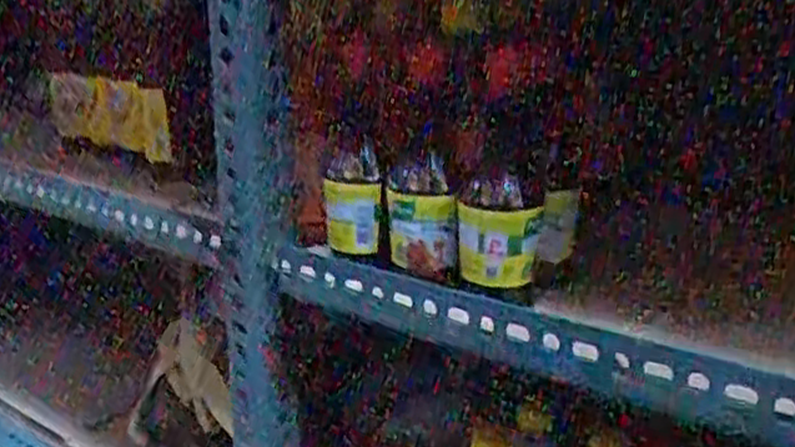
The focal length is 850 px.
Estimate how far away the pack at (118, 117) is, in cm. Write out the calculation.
Endpoints: (49, 100), (169, 129)
Actual span ≈ 9.6 cm
Span in the image = √((169 − 49)² + (129 − 100)²) = 123 px
Depth = focal length × actual span ÷ span in the image = 850 × 9.6 ÷ 123 = 66.3 cm
